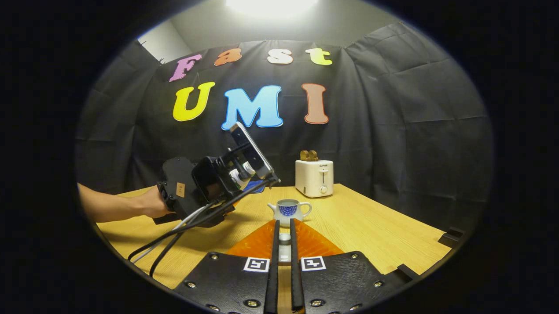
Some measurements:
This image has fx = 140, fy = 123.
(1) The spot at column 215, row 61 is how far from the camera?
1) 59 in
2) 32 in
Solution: 2)
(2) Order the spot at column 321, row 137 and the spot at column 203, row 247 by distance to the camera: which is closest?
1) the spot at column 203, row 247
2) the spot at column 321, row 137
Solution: 1)
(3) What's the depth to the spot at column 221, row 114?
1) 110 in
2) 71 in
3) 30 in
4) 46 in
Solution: 3)
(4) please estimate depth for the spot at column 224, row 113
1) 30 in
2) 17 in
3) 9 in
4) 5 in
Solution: 1)
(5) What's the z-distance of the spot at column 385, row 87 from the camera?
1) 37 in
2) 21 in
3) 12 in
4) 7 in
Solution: 2)
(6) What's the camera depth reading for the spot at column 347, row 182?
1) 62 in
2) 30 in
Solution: 2)
